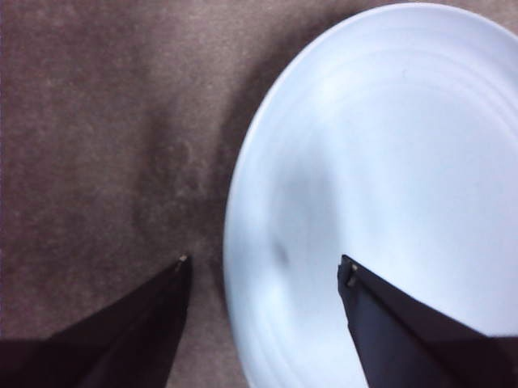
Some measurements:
Prompt: Operator check: the plate at column 389, row 161 left or right of TCP?
Response: right

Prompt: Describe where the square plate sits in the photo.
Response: The plate is actually rounded rather than square, and it sits on the right side of the photo.

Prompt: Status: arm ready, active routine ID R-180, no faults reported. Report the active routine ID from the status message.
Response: The active routine ID is R-180.

Prompt: Which way, up or down in its own camera frame, should the end effector shift to point directly at the plate at column 389, row 161?
Response: up

Prompt: Would the plate at column 389, row 161 remain out ahead of the end effector after it moves 0.9 inches forward?
Response: yes

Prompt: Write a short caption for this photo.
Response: Gripper reaching over a pale plate's rim

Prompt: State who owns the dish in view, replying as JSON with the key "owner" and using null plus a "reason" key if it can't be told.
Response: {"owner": null, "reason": "The photo doesn't show who owns the dish."}

